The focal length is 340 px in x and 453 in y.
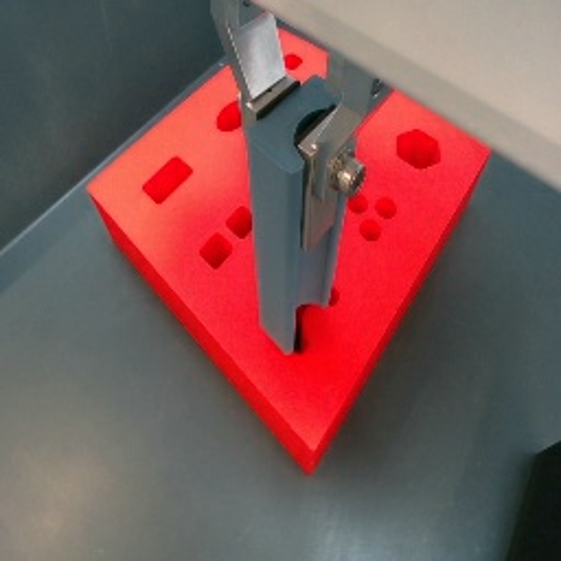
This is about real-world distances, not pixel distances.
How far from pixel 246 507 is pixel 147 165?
202 mm

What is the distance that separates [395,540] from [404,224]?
0.147 m

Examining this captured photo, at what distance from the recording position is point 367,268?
0.718 feet

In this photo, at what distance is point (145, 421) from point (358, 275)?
0.528ft

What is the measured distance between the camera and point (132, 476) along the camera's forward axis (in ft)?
0.715

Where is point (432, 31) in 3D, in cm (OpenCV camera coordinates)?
(3.0, -3.5, 6.4)

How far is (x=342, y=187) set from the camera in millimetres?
120

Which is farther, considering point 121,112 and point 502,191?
point 121,112

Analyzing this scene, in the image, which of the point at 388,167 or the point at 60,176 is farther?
the point at 60,176

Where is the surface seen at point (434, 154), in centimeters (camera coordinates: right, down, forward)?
(12.7, -7.5, 27.0)

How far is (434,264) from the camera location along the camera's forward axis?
277 mm

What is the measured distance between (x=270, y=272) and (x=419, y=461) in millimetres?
139

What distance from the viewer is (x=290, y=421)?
18.0cm

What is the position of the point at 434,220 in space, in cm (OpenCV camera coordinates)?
(11.0, -3.1, 23.3)

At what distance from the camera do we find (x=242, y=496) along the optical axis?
210 millimetres

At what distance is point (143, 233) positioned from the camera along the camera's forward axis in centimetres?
24.0

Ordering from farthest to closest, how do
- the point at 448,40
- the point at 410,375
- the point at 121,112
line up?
the point at 121,112 > the point at 410,375 > the point at 448,40

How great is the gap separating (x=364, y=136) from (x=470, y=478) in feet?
0.639

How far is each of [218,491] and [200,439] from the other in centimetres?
2.8

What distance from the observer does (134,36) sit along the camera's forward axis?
0.336 metres

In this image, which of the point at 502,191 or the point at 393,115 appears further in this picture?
the point at 502,191

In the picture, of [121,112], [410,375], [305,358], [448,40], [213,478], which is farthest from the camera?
[121,112]

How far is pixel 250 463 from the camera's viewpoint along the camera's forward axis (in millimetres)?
218
